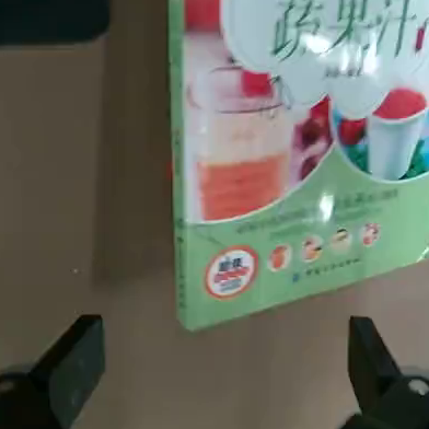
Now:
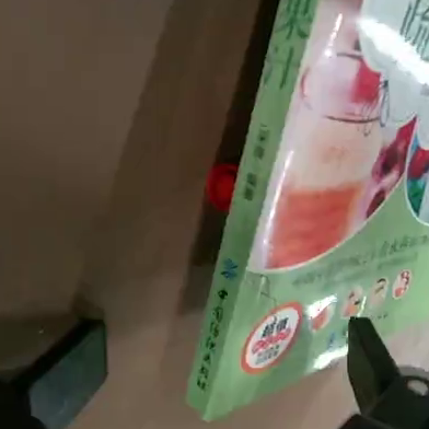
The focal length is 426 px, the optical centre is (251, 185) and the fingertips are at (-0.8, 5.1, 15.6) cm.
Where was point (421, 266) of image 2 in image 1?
[391, 218]
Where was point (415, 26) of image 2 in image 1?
[292, 33]
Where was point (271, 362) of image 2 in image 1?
[238, 291]
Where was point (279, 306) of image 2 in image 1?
[228, 248]
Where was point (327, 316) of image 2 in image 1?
[285, 259]
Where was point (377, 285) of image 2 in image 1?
[337, 234]
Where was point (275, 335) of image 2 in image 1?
[233, 270]
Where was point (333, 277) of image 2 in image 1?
[280, 227]
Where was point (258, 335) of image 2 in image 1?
[215, 270]
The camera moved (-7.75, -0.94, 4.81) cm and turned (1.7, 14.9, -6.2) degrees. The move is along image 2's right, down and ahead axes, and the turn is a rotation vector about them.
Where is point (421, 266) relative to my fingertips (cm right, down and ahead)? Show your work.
In image 1: (391, 218)
Lens distortion: small
With the camera's turn undone = (391, 218) rotated by (-1.7, -14.9, 6.2) degrees = (271, 237)
Shift in x = 271 - 421 = -150 px
Pixels from centre = 271 - 251 = 20 px
Depth = (focal length × move right - pixels from centre × move ahead) / shift = (426 × (-7.75) - 20 × 4.81) / (-150) = (-3301.5 - 96.2) / (-150) = -3397.7 / (-150) = 22.7 cm
Right of the camera = (x - centre x) × depth / focal length = (421 - 251) × 22.7 / 426 = 9.1 cm
Down from the camera = (y - centre y) × depth / focal length = (266 - 185) × 22.7 / 426 = 4.3 cm
Offset = (right, down, depth) - fingertips = (9.1, 4.3, 22.7) - (-0.8, 5.1, 15.6) = (9.9, -0.8, 7.1) cm
Between the fingers? no
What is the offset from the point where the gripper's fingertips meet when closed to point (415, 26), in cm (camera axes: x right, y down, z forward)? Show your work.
In image 1: (292, 33)
Lens distortion: small
With the camera's turn undone = (292, 33) rotated by (-1.7, -14.9, 6.2) degrees = (196, 46)
Shift in x = 196 - 415 = -219 px
Pixels from centre = 196 - 251 = -55 px
Depth = (focal length × move right - pixels from centre × move ahead) / shift = (426 × (-7.75) - (-55) × 4.81) / (-219) = (-3301.5 - (-264.55)) / (-219) = -3036.95 / (-219) = 13.9 cm
Right of the camera = (x - centre x) × depth / focal length = (415 - 251) × 13.9 / 426 = 5.4 cm
Down from the camera = (y - centre y) × depth / focal length = (26 - 185) × 13.9 / 426 = -5.2 cm
Offset = (right, down, depth) - fingertips = (5.4, -5.2, 13.9) - (-0.8, 5.1, 15.6) = (6.2, -10.3, -1.7) cm
Between the fingers? no
